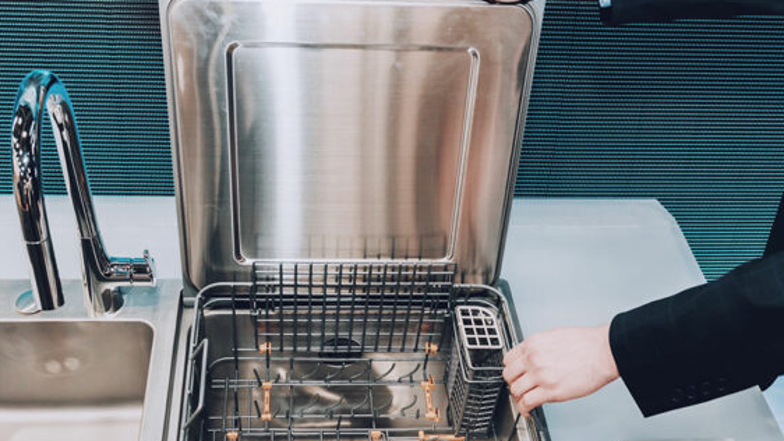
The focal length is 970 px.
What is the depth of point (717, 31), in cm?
148.1
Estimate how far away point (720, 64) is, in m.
1.52
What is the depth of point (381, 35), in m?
1.07
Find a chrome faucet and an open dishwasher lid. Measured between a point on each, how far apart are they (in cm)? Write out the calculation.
Chrome faucet: at (81, 197), depth ≈ 112.8 cm
Open dishwasher lid: at (339, 116), depth ≈ 113.0 cm
Offset across the image ≈ 31.6 cm
Depth offset = 113.0 − 112.8 = 0.2 cm
Total distance = √(offset across the image² + depth offset²) = √(31.6² + 0.2²) = 31.6 cm
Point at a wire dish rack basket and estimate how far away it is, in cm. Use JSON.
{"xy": [356, 431], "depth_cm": 124.6}
